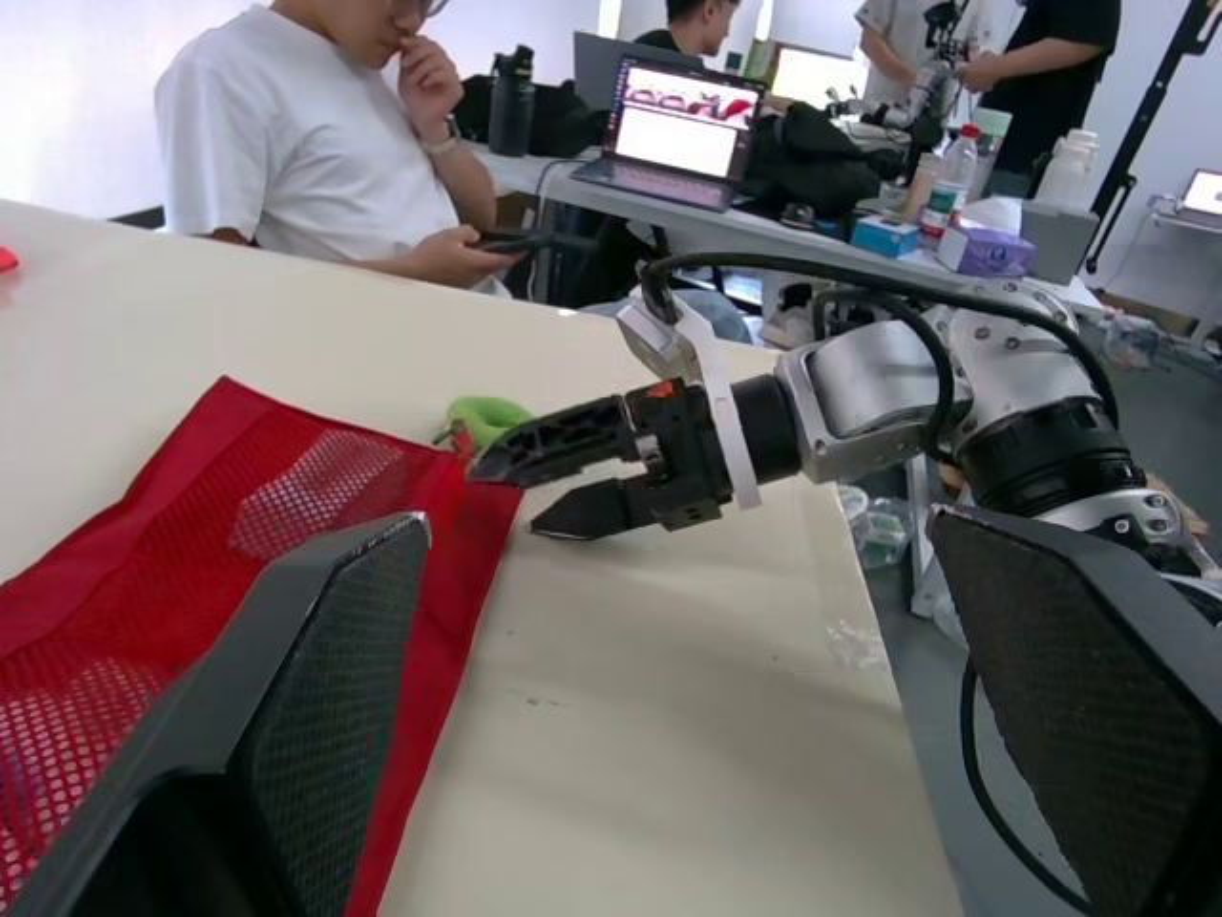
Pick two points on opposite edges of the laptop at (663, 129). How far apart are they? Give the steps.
Real span ≈ 29.5 cm
Edge pixels: (612, 117), (749, 151)
Span in pixels = √((749 - 612)² + (151 - 117)²) = 141 px
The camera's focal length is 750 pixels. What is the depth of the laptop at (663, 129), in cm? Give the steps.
Distance = focal length × real span / span in pixels = 750 × 29.5 / 141 = 156.9 cm
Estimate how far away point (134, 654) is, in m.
0.262
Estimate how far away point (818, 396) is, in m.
0.314
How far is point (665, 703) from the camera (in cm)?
30.4
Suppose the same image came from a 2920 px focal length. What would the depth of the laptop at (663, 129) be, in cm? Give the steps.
Distance = focal length × real span / span in pixels = 2920 × 29.5 / 141 = 610.9 cm
